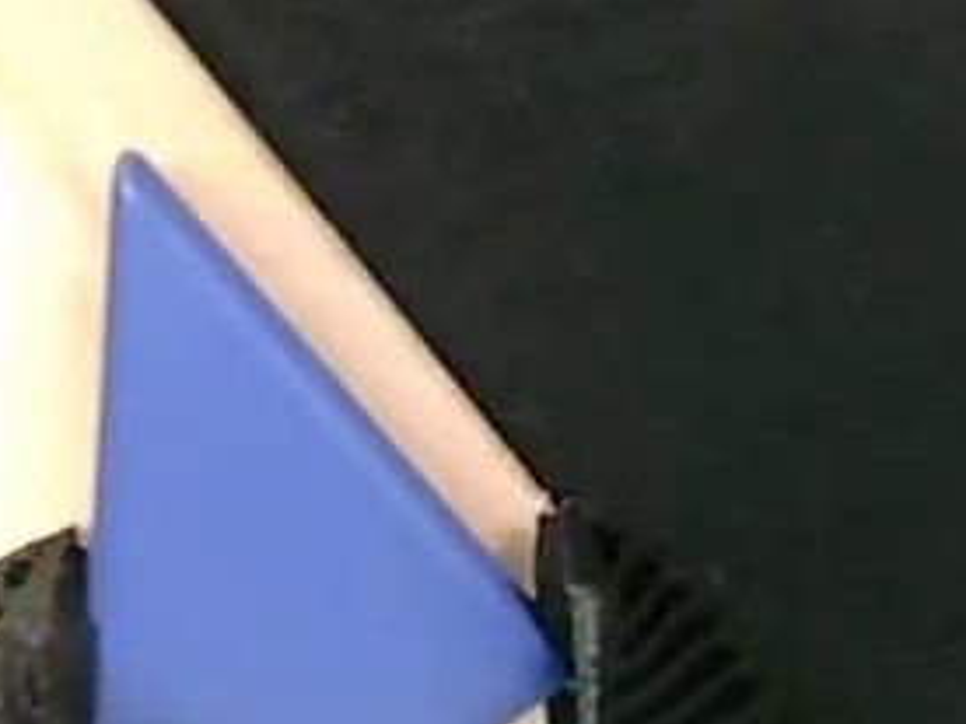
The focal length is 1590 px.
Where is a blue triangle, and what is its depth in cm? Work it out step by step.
Pixel: (316, 641)
Opposite edges: (88, 579), (522, 600)
Apparent span = sqrt((522 - 88)^2 + (600 - 579)^2) = 435 px
Physical span: about 3.4 cm
Depth = focal length * physical span / apparent span = 1590 * 3.4 / 435 = 12.4 cm
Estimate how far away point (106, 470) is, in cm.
12.0
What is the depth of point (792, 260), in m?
0.143
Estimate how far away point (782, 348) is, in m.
0.145
